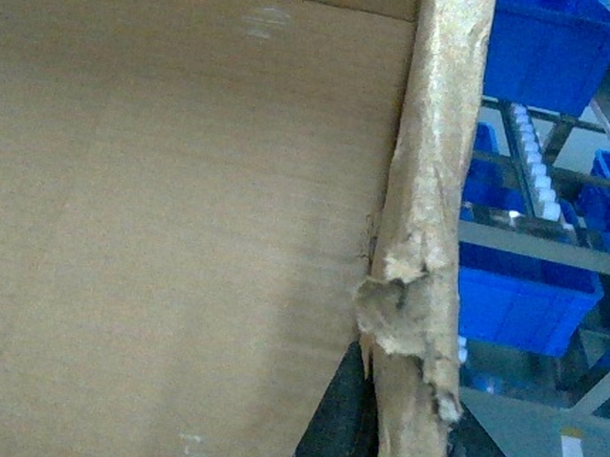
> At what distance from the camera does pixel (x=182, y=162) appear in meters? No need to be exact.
0.28
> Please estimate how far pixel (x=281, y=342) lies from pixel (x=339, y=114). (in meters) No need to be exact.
0.12
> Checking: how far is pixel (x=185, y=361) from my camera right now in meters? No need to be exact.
0.24
